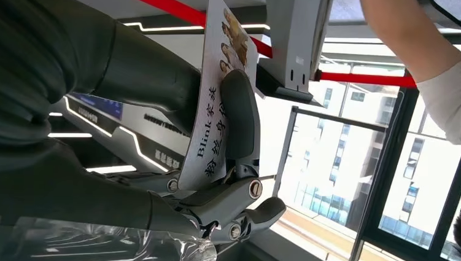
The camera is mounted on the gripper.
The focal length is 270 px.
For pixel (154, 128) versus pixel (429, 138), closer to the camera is pixel (429, 138).
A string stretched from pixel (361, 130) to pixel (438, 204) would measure 1.07m.
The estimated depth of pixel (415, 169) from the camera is 2.74m.
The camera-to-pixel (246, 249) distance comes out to 3.57m.
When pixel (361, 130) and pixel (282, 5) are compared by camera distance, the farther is pixel (361, 130).
